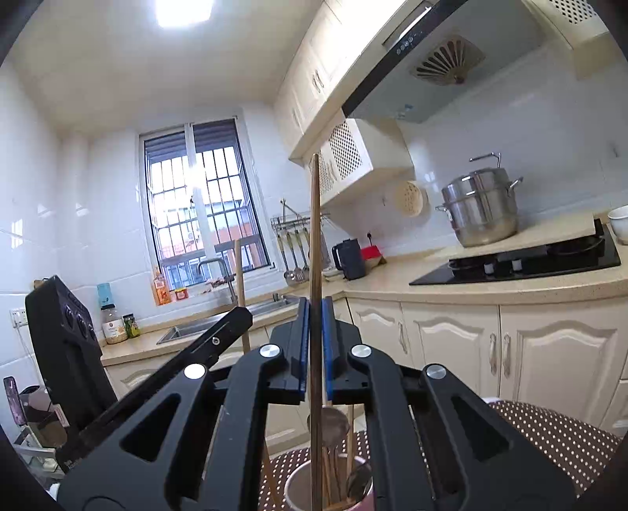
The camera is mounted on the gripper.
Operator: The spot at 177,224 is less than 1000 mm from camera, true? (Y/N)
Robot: N.
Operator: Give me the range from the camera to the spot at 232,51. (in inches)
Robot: 43.5 in.
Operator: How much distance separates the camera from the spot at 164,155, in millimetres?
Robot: 1561 mm.
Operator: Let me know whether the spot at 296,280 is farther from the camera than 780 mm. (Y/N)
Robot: Y.
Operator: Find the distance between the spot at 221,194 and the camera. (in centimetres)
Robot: 168.2 cm.
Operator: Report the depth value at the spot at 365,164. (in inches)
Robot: 46.9 in.
